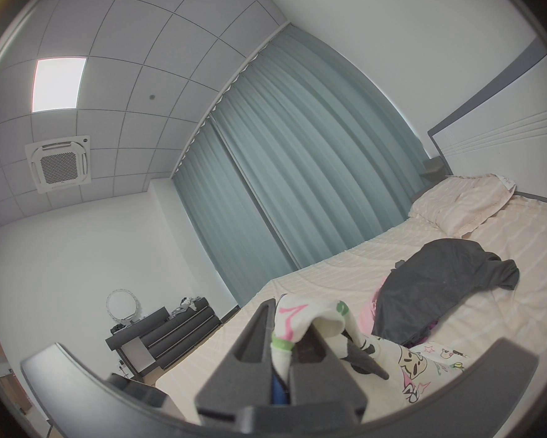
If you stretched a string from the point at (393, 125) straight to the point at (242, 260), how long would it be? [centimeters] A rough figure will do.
~243 centimeters
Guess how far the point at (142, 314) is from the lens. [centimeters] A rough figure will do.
~181 centimeters
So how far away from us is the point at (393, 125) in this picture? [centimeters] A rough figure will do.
~111 centimeters
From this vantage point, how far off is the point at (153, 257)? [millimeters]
~2371 millimeters
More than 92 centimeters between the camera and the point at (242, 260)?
yes
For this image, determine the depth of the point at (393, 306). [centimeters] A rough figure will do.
~35 centimeters
